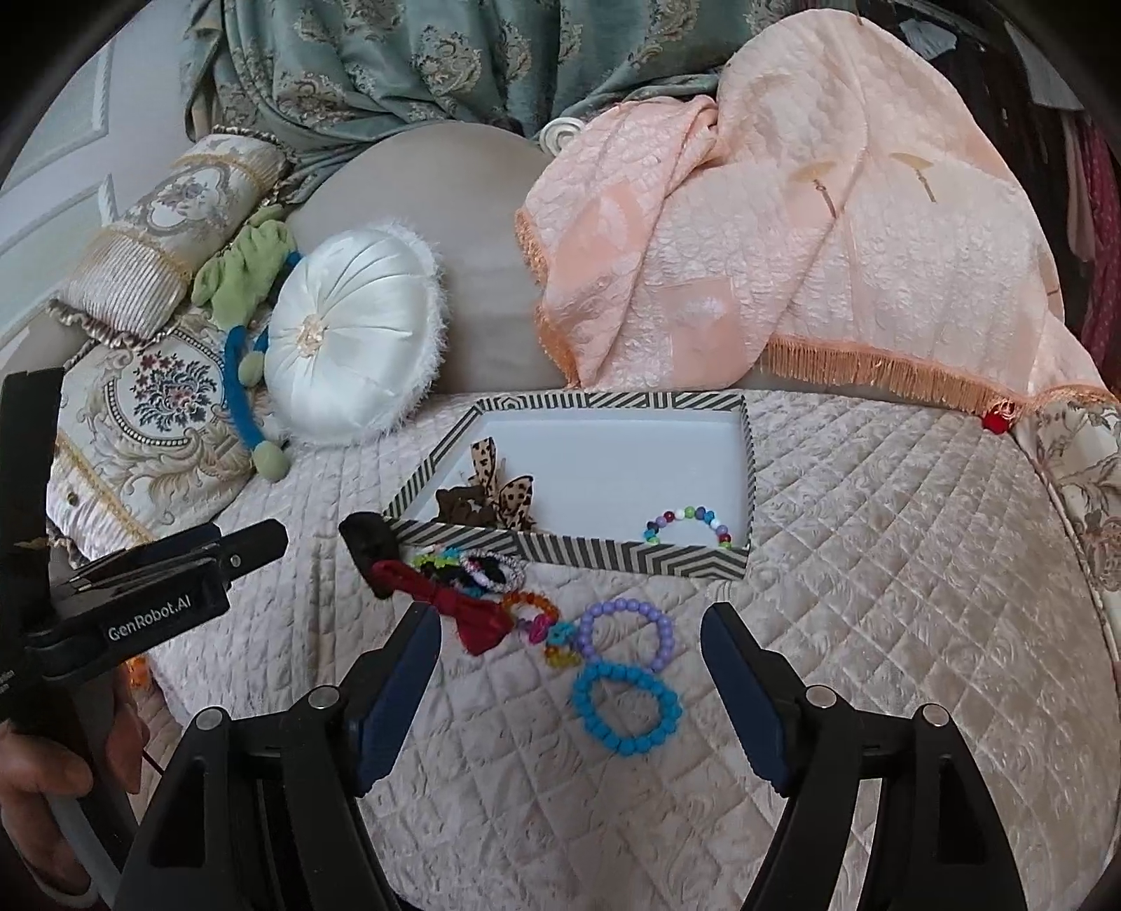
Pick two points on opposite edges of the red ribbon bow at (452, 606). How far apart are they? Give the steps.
Real size ≈ 10.0 cm
Edges: (386, 560), (501, 641)
Size in the image = √((501 - 386)² + (641 - 560)²) = 141 px
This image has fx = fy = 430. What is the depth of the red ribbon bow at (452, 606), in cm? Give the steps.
Distance = focal length · real size / size in the image = 430 · 10.0 / 141 = 30.5 cm
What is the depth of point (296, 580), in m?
0.390
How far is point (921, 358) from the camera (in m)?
0.387
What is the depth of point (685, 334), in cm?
50.5
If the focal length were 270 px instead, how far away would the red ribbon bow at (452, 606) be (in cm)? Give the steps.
Distance = focal length · real size / size in the image = 270 · 10.0 / 141 = 19.1 cm
